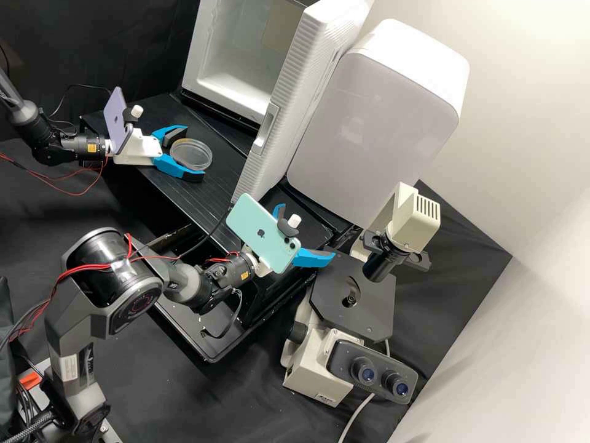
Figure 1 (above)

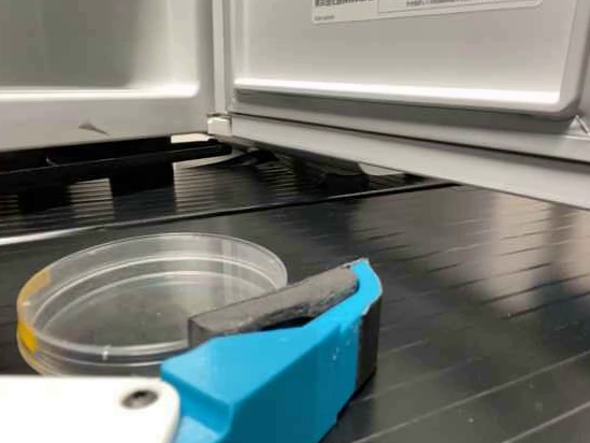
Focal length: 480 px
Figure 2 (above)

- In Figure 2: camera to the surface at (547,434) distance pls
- 0.131 m.
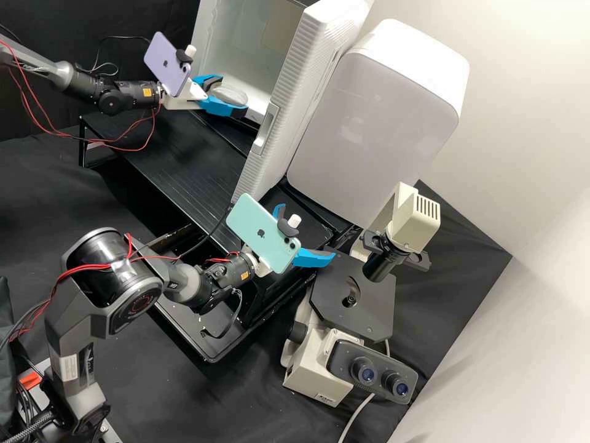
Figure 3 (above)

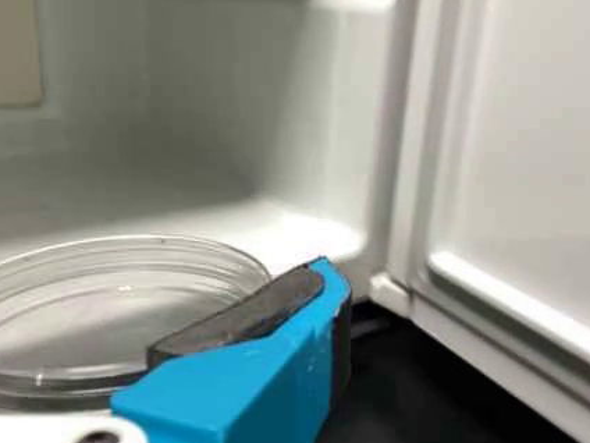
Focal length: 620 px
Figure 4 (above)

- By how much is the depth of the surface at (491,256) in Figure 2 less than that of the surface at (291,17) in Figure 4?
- 0.107 m.
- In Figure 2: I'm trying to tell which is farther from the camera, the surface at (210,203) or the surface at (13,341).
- The surface at (210,203).
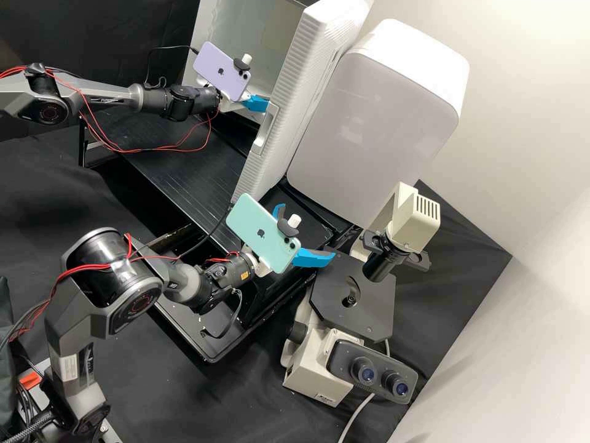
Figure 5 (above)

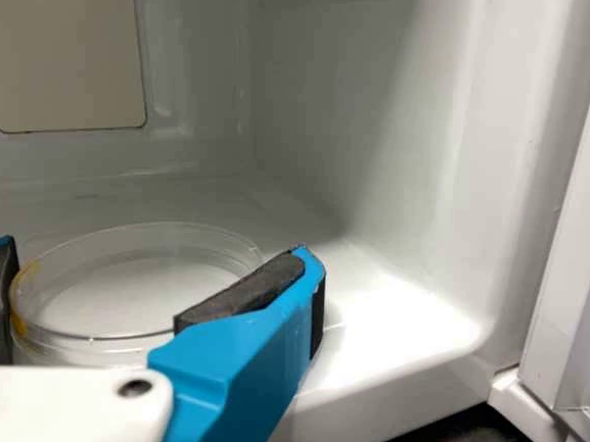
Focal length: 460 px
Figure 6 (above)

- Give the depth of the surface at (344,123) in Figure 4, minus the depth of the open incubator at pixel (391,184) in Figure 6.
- 0.123 m.
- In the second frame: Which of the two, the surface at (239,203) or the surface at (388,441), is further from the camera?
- The surface at (239,203).
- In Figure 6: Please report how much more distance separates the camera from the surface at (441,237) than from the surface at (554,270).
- 0.032 m.
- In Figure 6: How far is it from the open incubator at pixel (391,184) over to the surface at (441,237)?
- 0.038 m.
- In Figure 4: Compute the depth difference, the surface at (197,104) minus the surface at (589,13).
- 0.241 m.
